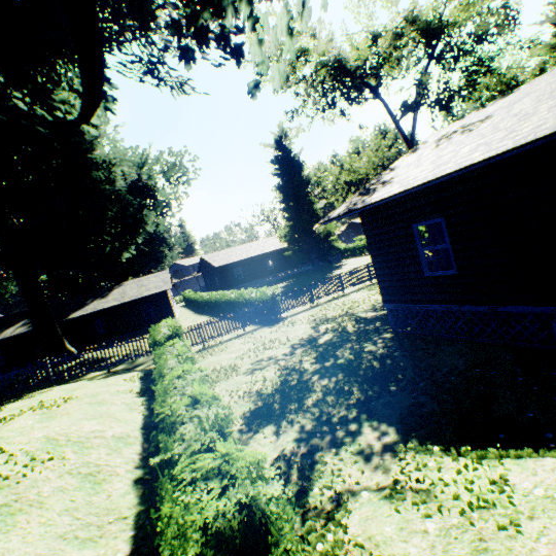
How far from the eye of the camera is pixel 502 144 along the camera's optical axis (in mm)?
6611

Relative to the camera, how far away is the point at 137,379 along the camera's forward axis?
1377 cm

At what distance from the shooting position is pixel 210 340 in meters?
18.6

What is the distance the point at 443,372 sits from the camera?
811 cm

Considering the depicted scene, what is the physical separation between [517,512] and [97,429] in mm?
8715

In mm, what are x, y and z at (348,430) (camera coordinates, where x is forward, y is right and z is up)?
(6723, 1425, -3136)

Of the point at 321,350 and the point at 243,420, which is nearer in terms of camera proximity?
the point at 243,420

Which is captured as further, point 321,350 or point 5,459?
point 321,350

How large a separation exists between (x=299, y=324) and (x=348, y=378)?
8227mm

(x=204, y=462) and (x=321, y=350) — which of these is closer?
(x=204, y=462)

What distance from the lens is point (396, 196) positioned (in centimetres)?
864

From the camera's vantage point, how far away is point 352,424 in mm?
6904

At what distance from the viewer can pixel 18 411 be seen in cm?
1009

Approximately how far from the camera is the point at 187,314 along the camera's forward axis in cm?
3836

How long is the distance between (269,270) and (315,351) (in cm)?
3626

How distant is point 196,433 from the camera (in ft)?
15.0

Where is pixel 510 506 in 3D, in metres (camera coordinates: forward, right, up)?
(3.72, 2.55, -2.53)

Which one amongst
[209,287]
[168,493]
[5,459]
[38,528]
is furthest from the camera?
[209,287]

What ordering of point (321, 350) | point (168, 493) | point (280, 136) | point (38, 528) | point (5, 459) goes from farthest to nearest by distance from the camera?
point (280, 136), point (321, 350), point (5, 459), point (38, 528), point (168, 493)

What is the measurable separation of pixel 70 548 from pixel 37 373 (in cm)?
1288

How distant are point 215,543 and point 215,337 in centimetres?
1644

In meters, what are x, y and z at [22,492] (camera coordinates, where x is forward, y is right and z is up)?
(5.66, -4.67, -3.93)

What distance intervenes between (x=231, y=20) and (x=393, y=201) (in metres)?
6.42
